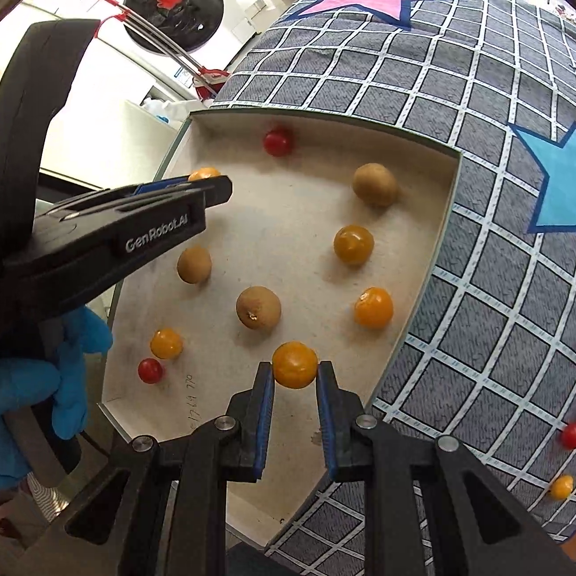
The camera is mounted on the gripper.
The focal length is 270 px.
The arm must reach the red cherry tomato located at 150,371, starting from the yellow tomato located at 293,360; which direction across the image is that, right or left? Answer: left
Would a block dropped immediately to the image-right of the red cherry tomato located at 150,371 crowd the space between the red cherry tomato located at 150,371 and the yellow tomato located at 293,360? Answer: yes
